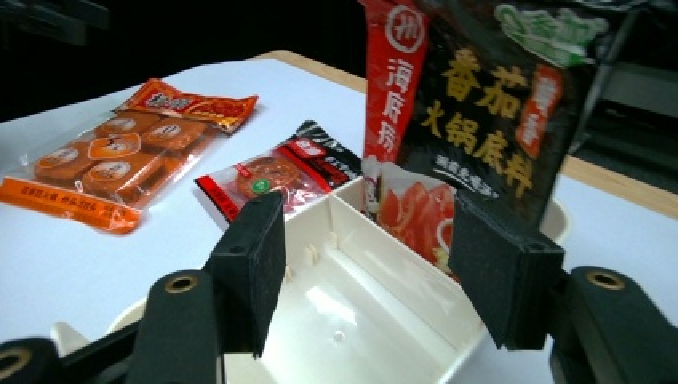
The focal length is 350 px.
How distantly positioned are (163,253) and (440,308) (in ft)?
0.733

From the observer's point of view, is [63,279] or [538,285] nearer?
[538,285]

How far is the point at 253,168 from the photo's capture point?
0.340 meters

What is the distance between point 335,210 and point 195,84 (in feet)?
1.357

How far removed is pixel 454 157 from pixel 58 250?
1.079 feet

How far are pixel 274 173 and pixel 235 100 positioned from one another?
211 millimetres

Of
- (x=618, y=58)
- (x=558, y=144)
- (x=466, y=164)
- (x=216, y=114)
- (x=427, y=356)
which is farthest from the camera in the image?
(x=618, y=58)

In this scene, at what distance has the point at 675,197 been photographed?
0.352m

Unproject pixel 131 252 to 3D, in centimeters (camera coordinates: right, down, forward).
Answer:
(-17.5, 5.1, 29.2)

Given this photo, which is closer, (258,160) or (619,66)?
(258,160)

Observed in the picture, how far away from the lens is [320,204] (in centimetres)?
25.7

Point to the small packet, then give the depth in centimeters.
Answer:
[272, 172], 33.8 centimeters

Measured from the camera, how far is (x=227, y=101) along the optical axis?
49.0 cm

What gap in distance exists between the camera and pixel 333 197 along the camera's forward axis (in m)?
0.258

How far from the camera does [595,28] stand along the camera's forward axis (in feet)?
0.328

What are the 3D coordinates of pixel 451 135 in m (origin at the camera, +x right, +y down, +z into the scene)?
(0.059, -0.029, 0.180)

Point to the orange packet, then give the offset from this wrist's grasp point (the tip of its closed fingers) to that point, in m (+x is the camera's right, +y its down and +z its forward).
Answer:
(119, 151), offset (-0.246, -0.050, 0.261)

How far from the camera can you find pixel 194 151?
0.396m

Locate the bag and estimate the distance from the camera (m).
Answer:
(478, 112), 0.164 m

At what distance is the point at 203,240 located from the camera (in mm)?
300
